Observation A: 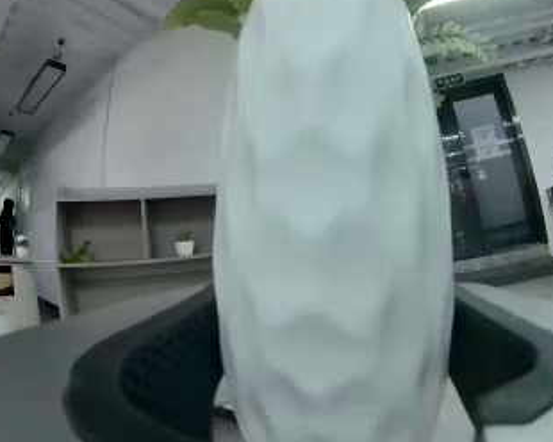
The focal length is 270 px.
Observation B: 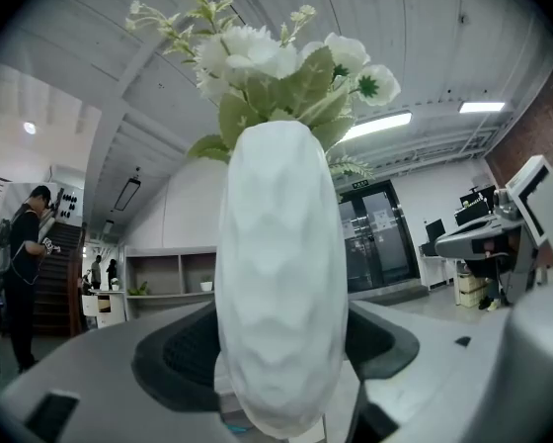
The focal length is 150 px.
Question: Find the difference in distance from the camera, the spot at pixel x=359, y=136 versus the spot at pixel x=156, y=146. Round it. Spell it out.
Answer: thirty-seven centimetres

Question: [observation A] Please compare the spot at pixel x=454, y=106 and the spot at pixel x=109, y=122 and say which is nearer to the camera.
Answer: the spot at pixel x=109, y=122

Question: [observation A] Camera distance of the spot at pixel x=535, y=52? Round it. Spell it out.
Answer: one hundred eighty-two centimetres

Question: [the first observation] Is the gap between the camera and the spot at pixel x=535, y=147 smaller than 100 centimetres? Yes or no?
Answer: no

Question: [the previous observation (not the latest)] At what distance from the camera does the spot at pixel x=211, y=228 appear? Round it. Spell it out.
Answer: one hundred nine centimetres

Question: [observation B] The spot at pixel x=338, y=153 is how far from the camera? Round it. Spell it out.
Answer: two hundred thirty-three centimetres

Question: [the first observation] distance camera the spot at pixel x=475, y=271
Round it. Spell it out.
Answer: two hundred eighty-five centimetres

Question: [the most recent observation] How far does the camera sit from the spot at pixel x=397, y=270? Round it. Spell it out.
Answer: two hundred fifty-nine centimetres

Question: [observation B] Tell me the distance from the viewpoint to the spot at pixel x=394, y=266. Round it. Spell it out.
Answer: two hundred sixty-three centimetres

